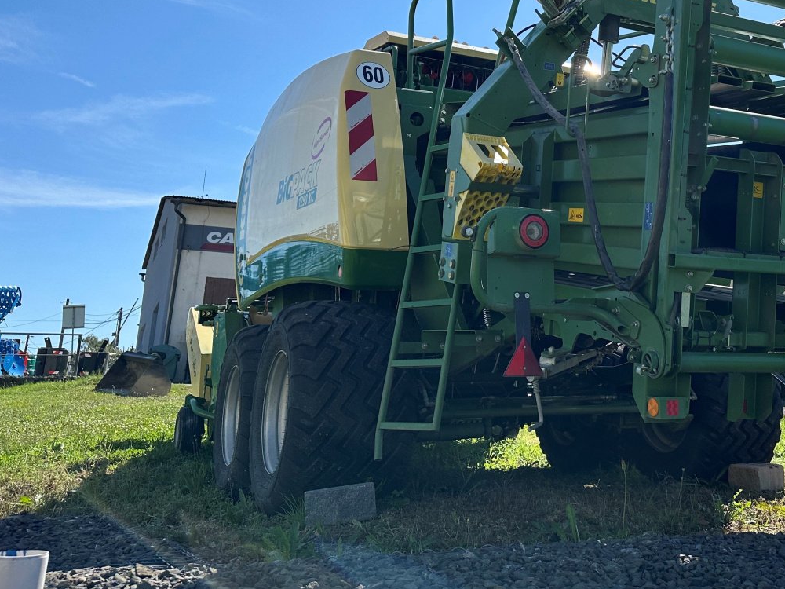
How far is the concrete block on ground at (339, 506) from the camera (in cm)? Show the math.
Endpoints: (304, 509), (375, 499)
True size ≈ 39.1 cm
Size in the image = √((375 − 304)² + (509 − 499)²) = 72 px
Focal length ≈ 1030 px
Depth = focal length × true size / size in the image = 1030 × 39.1 / 72 = 559.3 cm
